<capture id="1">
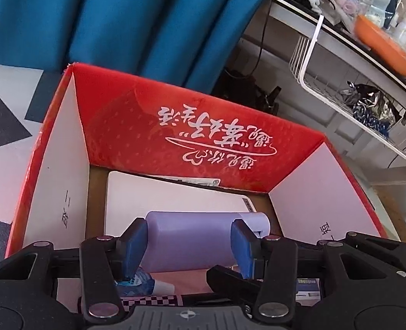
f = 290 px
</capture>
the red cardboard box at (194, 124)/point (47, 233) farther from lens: the red cardboard box at (194, 124)
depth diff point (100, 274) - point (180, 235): -74 mm
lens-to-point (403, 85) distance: 387 mm
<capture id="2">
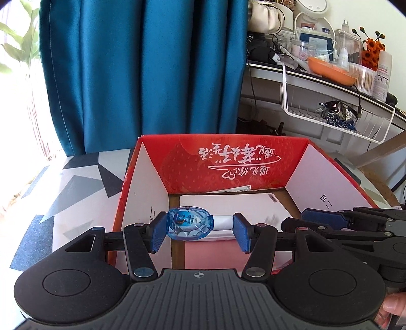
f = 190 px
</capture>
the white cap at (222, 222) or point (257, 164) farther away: point (257, 164)
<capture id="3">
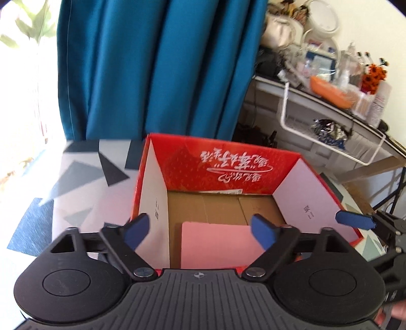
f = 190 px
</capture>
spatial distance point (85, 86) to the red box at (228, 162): 384 mm
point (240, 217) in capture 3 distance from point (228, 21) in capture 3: 401 mm
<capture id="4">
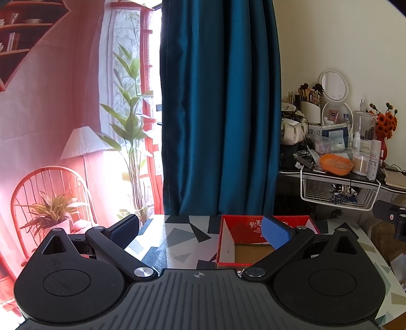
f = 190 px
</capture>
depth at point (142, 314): 39 mm
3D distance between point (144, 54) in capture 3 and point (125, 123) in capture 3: 190 mm
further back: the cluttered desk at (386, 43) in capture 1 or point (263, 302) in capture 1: the cluttered desk at (386, 43) in capture 1
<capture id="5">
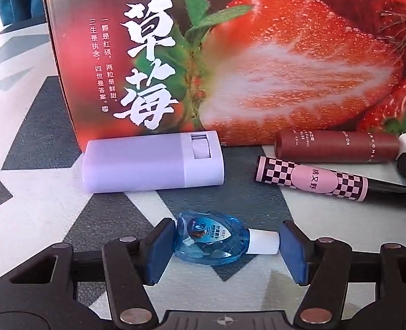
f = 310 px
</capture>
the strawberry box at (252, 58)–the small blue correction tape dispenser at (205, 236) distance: 107 mm
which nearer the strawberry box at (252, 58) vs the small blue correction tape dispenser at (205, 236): the small blue correction tape dispenser
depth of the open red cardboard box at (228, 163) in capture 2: 315 mm
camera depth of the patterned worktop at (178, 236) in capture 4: 699 mm
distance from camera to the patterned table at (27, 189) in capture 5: 190 mm
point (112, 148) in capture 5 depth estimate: 189 mm
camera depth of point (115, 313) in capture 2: 38 mm
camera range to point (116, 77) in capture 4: 794 mm
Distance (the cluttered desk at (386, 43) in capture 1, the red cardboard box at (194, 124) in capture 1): 345 mm
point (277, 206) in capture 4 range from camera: 998 mm
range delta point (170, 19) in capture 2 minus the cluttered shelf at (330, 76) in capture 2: -68 mm
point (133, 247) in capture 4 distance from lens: 627 mm
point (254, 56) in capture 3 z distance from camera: 352 mm
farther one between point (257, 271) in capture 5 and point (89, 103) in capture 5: point (89, 103) in capture 5
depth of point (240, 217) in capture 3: 344 mm
